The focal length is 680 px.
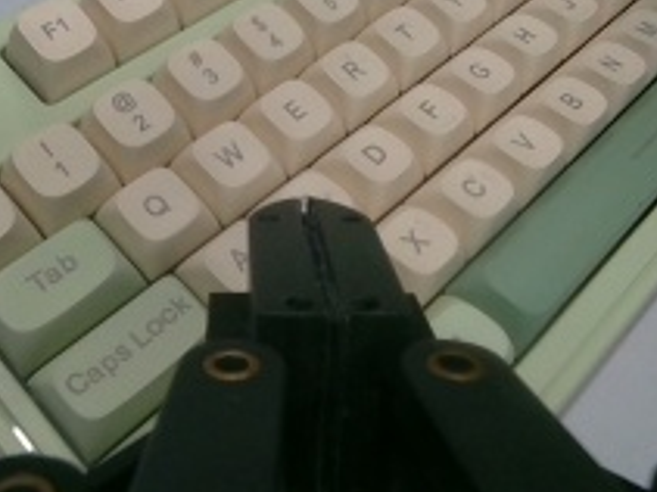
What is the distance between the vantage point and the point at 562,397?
0.437ft

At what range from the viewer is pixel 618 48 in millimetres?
175

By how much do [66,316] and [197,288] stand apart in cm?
2.4

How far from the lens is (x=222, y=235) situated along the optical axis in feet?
0.42

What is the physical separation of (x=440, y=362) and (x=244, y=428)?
0.02 m

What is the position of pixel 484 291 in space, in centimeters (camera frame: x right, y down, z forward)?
(2.9, 0.8, 13.4)

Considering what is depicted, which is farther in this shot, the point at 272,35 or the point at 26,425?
the point at 272,35

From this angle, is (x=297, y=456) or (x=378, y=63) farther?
(x=378, y=63)

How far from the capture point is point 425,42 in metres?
0.16

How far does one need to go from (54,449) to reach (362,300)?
63 mm

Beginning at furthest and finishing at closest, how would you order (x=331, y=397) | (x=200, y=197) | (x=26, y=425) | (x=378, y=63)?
(x=378, y=63) → (x=200, y=197) → (x=26, y=425) → (x=331, y=397)

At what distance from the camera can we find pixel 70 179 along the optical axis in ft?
0.40

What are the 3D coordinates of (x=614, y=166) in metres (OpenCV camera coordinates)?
(0.061, -0.017, 0.155)

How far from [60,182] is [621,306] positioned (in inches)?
4.47

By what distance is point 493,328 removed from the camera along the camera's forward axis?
0.427 feet

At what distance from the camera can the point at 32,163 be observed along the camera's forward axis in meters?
0.12

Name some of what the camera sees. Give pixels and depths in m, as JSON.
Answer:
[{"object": "keyboard", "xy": [88, 63], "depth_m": 0.139}]

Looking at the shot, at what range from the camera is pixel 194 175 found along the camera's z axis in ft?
0.43
